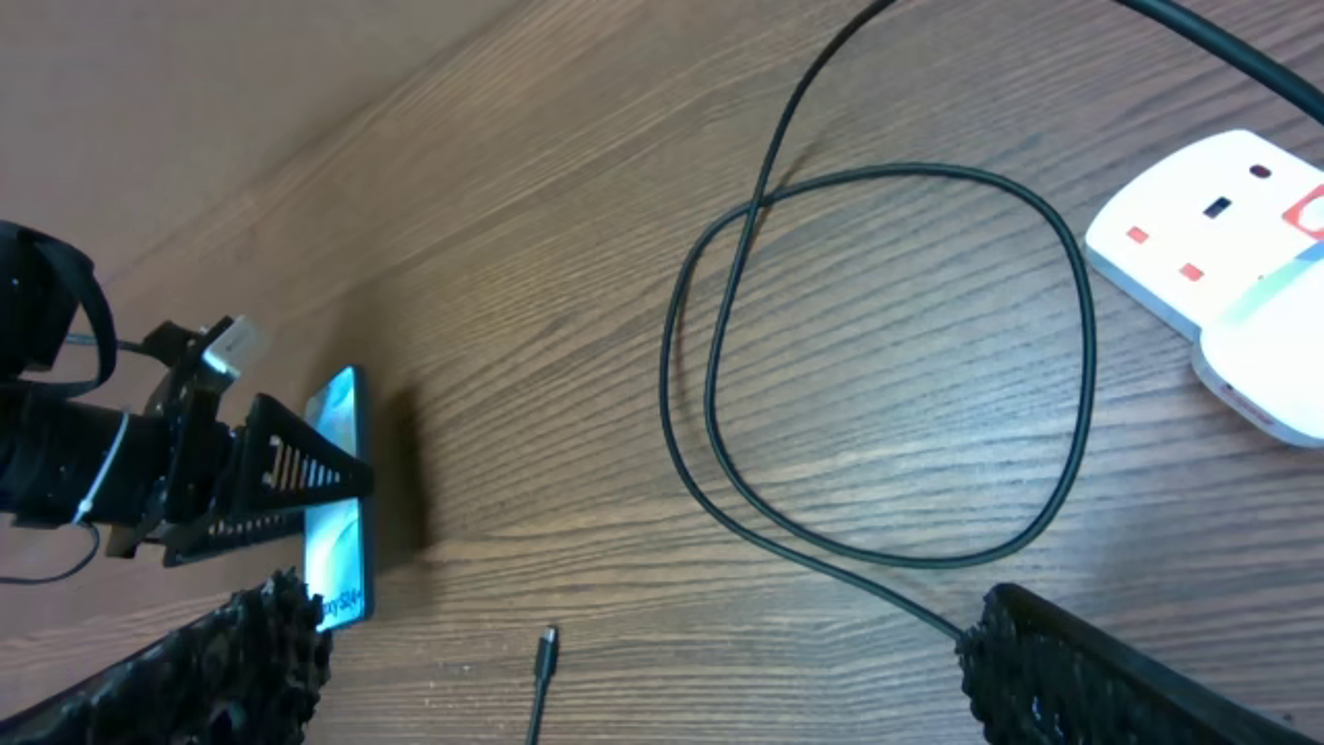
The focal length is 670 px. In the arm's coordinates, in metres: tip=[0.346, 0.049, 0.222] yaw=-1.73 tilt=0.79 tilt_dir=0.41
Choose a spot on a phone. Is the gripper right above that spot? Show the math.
Phone: at (338, 549)
Spot straight below the gripper: (910, 547)
Error right in the image ≈ -0.314 m
Error up in the image ≈ -0.007 m
Image right, in the arm's axes = (cos(yaw), sin(yaw)) = (cos(-1.73), sin(-1.73)) = (-0.159, -0.987)
Image up, in the arm's axes = (-sin(yaw), cos(yaw)) = (0.987, -0.159)
Move = error right × image right + error up × image up = -0.314 × (-0.159, -0.987) + (-0.007) × (0.987, -0.159) = (0.043, 0.311) m
New position = tip + move = (0.346, 0.049) + (0.043, 0.311) = (0.389, 0.360) m
Length of the move = √(0.043² + 0.311²) = 0.314 m
Lined up (within 0.02 m)? 0.314 ≥ 0.02, so no
